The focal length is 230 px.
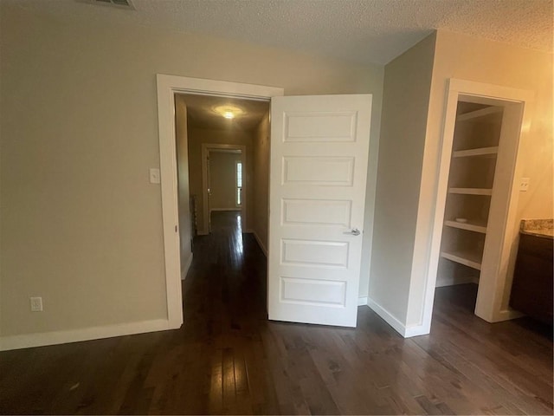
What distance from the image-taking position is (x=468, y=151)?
101 inches

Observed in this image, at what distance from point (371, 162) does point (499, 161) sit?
1160 millimetres

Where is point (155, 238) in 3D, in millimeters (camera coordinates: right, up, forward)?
(-1041, -263, 1970)

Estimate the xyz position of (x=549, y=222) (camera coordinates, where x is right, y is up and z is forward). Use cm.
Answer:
(271, -14, 229)

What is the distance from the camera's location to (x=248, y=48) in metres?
1.95

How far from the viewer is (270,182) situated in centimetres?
207

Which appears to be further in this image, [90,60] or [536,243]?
[536,243]

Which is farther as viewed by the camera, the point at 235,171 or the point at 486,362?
the point at 235,171

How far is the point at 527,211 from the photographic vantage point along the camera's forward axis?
2.22 metres

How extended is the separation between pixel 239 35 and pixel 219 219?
5997 millimetres

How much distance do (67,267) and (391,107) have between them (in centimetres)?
312

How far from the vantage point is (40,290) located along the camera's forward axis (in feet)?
5.95

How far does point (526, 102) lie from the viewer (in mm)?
1991

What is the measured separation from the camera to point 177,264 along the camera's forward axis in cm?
205

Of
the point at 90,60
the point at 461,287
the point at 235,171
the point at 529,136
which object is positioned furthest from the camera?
the point at 235,171

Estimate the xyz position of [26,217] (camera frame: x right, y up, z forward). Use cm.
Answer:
(-188, -7, 173)

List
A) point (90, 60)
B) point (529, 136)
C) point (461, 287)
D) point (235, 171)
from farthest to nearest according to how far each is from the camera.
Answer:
point (235, 171) → point (461, 287) → point (529, 136) → point (90, 60)

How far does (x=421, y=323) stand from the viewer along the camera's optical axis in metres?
2.07

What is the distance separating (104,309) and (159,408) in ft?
3.34

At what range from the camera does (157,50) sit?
1.80 m

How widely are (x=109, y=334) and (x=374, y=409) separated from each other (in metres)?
2.10

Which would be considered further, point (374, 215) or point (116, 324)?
point (374, 215)

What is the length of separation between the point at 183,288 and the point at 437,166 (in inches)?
117
